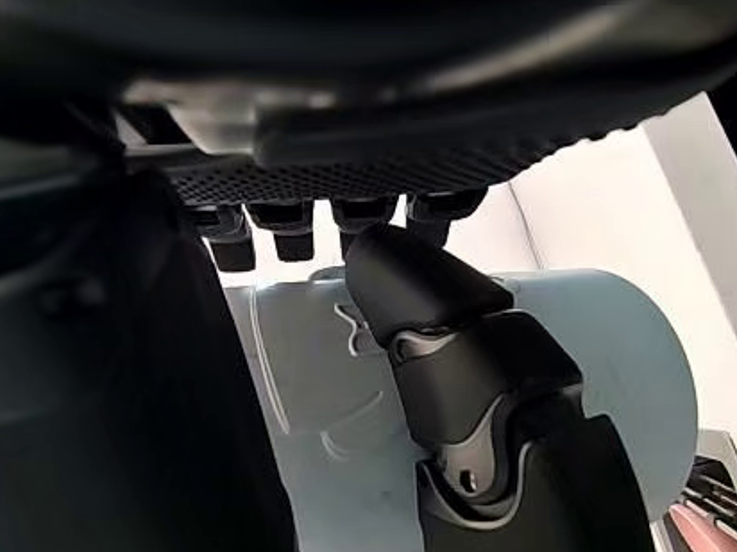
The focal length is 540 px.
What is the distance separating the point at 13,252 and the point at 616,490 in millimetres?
104

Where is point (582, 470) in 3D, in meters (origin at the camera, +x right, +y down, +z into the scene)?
(0.039, 0.036, 0.099)

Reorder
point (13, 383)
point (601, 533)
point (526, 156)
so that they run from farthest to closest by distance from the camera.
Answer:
point (601, 533) > point (526, 156) > point (13, 383)

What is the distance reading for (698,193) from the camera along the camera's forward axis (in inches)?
13.60

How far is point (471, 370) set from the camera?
4.32 inches

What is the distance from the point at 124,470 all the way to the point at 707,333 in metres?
0.400

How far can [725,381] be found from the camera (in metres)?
0.359

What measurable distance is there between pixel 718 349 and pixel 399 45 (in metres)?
0.381

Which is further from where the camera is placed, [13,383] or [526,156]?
[526,156]

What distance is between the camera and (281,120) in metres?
0.056

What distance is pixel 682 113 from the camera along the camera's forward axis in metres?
0.356

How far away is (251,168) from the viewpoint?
7.3cm

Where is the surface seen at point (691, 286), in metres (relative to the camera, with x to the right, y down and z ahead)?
(0.213, 0.009, 0.372)

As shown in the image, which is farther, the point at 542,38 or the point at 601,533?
the point at 601,533

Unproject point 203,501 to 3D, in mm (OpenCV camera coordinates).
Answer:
(-19, 26, 58)

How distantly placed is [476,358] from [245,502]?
60 mm

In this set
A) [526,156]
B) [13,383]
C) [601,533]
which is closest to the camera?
[13,383]

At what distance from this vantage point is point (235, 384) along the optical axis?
6.8cm

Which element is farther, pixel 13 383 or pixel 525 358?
pixel 525 358

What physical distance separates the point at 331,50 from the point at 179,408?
0.039 m

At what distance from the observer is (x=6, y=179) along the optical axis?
0.051 metres

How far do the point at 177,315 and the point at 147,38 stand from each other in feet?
0.089

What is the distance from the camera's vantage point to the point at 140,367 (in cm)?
5.2
